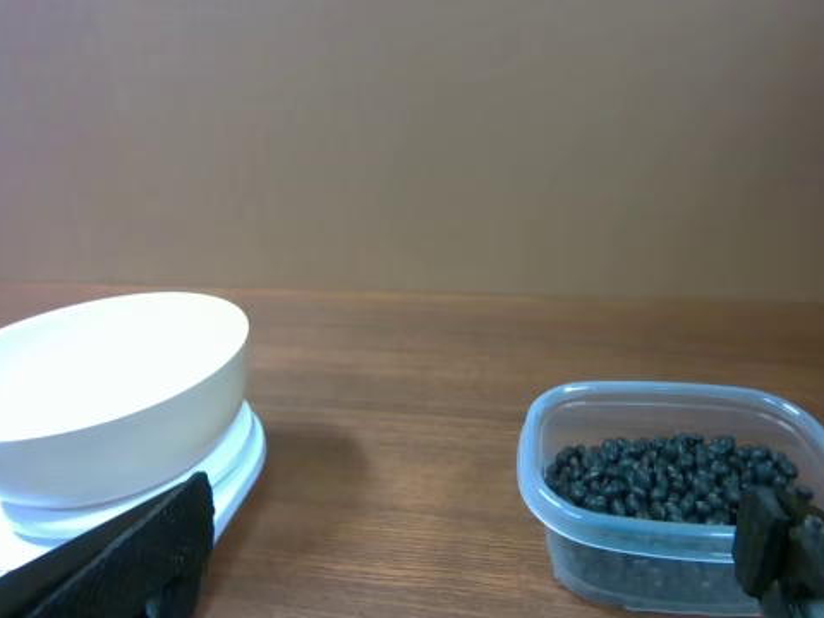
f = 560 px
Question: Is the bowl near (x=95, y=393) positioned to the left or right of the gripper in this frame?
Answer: Left.

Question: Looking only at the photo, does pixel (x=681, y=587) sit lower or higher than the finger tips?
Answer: Lower.

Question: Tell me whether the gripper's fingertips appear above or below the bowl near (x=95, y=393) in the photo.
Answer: Below.

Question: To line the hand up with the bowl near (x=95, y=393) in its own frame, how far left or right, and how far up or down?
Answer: Left by 268 mm, then down by 139 mm.

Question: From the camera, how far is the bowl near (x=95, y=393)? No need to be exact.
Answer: 378 mm.

